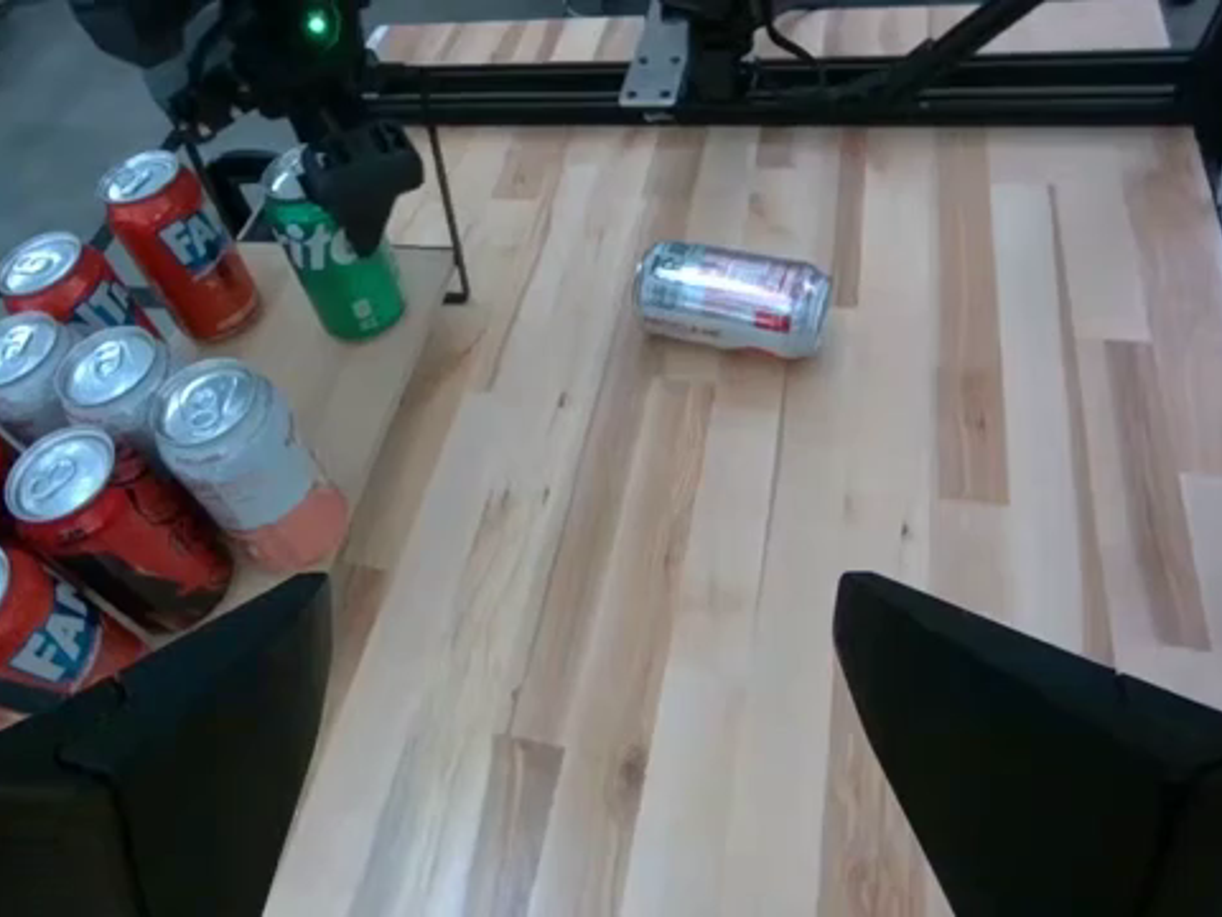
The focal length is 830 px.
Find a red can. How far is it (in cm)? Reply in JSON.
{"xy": [108, 518], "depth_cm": 38.5}
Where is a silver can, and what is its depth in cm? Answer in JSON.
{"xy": [19, 352], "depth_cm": 44.4}
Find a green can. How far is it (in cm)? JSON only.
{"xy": [352, 284], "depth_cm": 54.6}
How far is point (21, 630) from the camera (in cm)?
35.9
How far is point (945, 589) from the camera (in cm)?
45.7
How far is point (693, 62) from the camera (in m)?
0.709
